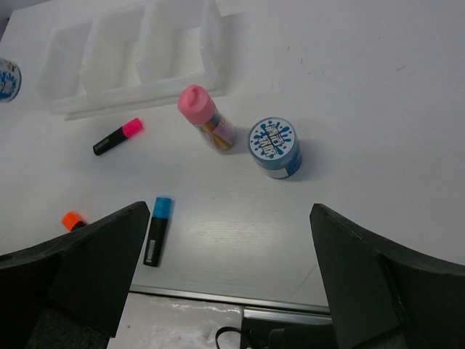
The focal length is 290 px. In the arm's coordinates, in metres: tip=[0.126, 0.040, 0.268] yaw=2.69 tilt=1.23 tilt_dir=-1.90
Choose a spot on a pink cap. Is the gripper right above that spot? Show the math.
Pink cap: at (196, 105)
Where the gripper would land: (296, 249)
Gap right in the image ≈ -0.094 m
Gap up in the image ≈ 0.161 m
Image right, in the arm's axes = (cos(yaw), sin(yaw)) = (cos(2.69), sin(2.69)) = (-0.900, 0.436)
Image up, in the arm's axes = (-sin(yaw), cos(yaw)) = (-0.436, -0.900)
Move = gap right × image right + gap up × image up = -0.094 × (-0.900, 0.436) + 0.161 × (-0.436, -0.900) = (0.014, -0.186) m
Goal = tip + move = (0.126, 0.040) + (0.014, -0.186) = (0.140, -0.146) m
Distance to move = √(0.014² + (-0.186)²) = 0.187 m
Lined up (within 0.02 m)? 0.187 ≥ 0.02, so no
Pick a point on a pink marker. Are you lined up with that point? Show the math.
Pink marker: at (134, 126)
Where the gripper would land: (296, 249)
Gap right in the image ≈ -0.276 m
Gap up in the image ≈ 0.218 m
Image right, in the arm's axes = (cos(yaw), sin(yaw)) = (cos(2.69), sin(2.69)) = (-0.900, 0.436)
Image up, in the arm's axes = (-sin(yaw), cos(yaw)) = (-0.436, -0.900)
Move = gap right × image right + gap up × image up = -0.276 × (-0.900, 0.436) + 0.218 × (-0.436, -0.900) = (0.153, -0.317) m
Goal = tip + move = (0.126, 0.040) + (0.153, -0.317) = (0.279, -0.277) m
Distance to move = √(0.153² + (-0.317)²) = 0.352 m
Lined up (within 0.02 m)? 0.352 ≥ 0.02, so no
